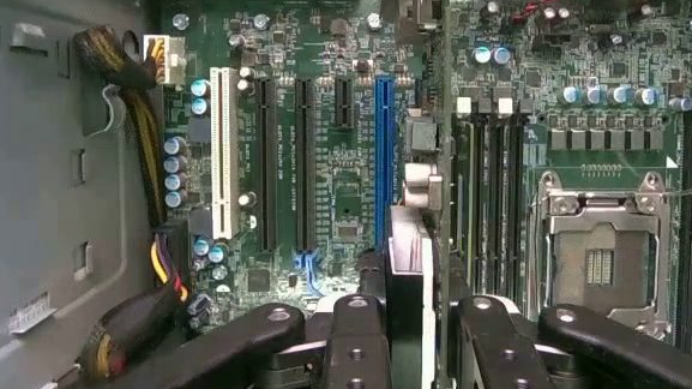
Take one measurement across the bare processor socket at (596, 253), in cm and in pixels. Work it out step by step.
Real size ≈ 6.8 cm
Edge pixels: (543, 253), (668, 255)
Size in pixels = √((668 - 543)² + (255 - 253)²) = 125 px
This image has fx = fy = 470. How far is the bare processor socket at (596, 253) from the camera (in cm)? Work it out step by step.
Depth = focal length · real size / size in pixels = 470 · 6.8 / 125 = 25.6 cm
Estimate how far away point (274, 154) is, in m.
0.24
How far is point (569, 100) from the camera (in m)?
0.24
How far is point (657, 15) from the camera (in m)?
0.24
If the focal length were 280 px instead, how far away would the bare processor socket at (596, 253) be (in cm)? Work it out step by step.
Depth = focal length · real size / size in pixels = 280 · 6.8 / 125 = 15.2 cm
